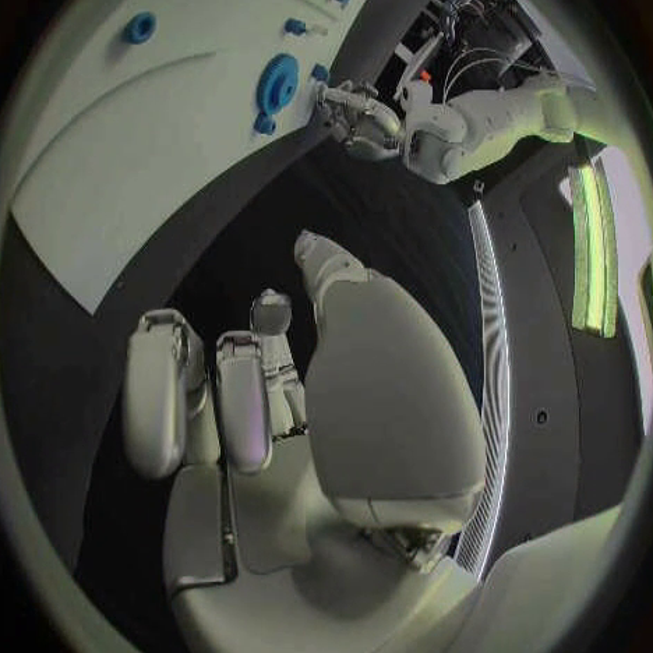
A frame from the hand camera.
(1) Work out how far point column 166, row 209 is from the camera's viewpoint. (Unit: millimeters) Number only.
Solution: 126
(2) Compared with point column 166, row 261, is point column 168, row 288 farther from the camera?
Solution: Yes.
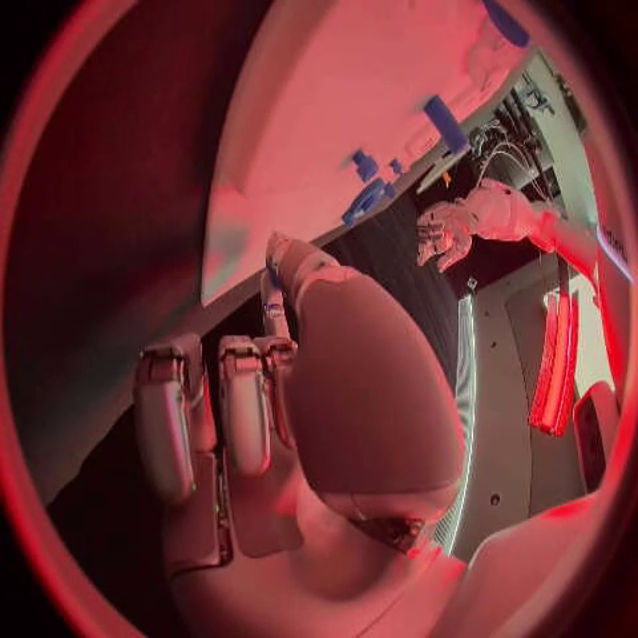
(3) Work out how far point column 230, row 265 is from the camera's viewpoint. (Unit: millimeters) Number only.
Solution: 137
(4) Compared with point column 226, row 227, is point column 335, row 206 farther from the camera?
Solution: Yes.
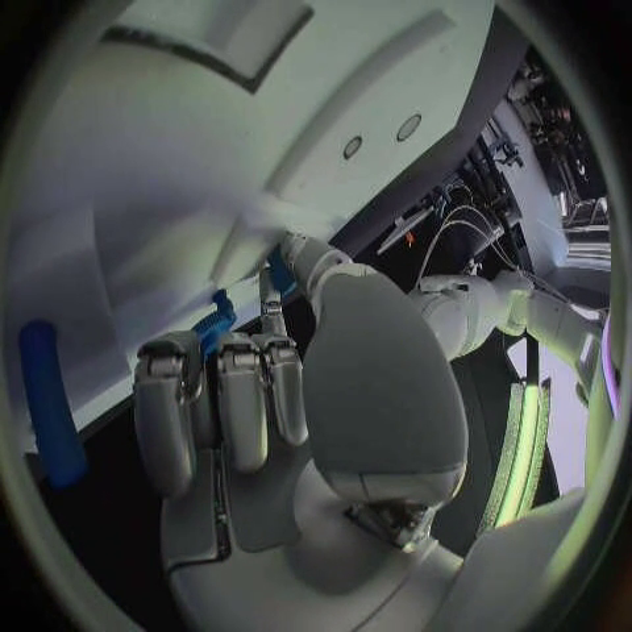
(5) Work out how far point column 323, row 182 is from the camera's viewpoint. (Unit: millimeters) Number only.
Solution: 94
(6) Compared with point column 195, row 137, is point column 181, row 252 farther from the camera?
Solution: Yes.
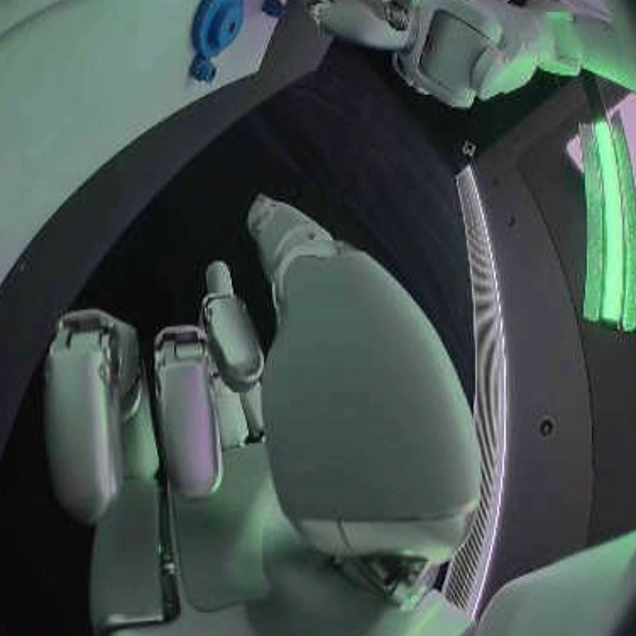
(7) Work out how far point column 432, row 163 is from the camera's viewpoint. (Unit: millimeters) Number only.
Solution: 1861
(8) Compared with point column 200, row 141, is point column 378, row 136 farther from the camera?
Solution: Yes.
